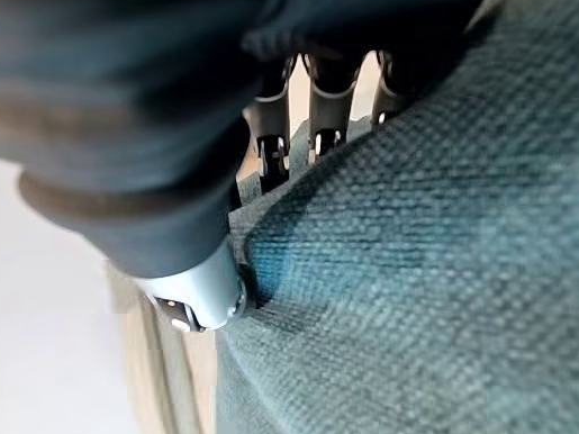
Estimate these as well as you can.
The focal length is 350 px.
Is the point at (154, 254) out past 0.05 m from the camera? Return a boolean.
true
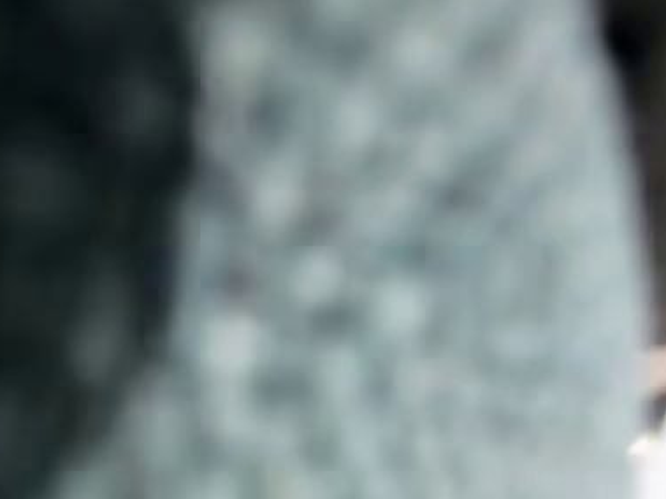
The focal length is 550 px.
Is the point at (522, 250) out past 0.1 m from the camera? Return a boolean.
false
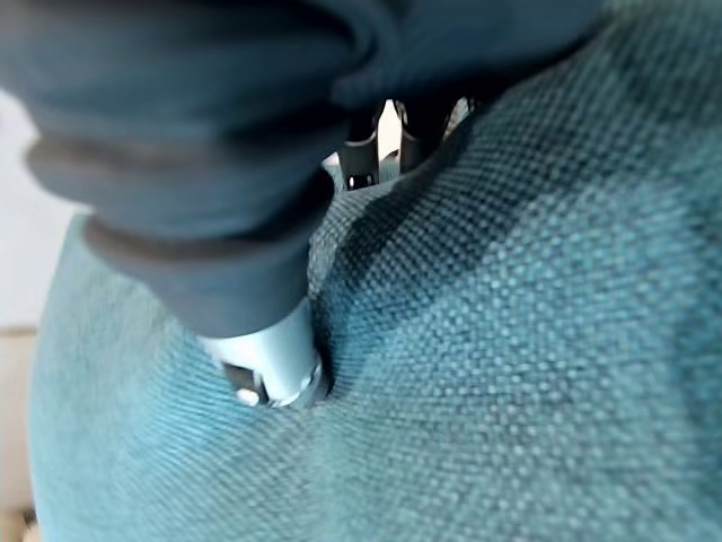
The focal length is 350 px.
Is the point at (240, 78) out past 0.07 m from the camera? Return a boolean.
false
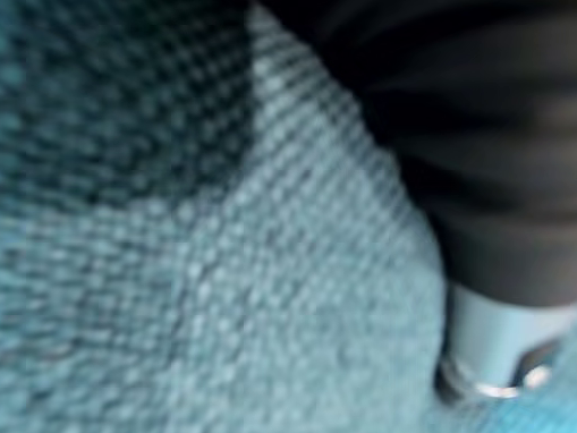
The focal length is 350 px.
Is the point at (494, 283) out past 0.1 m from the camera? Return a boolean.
false
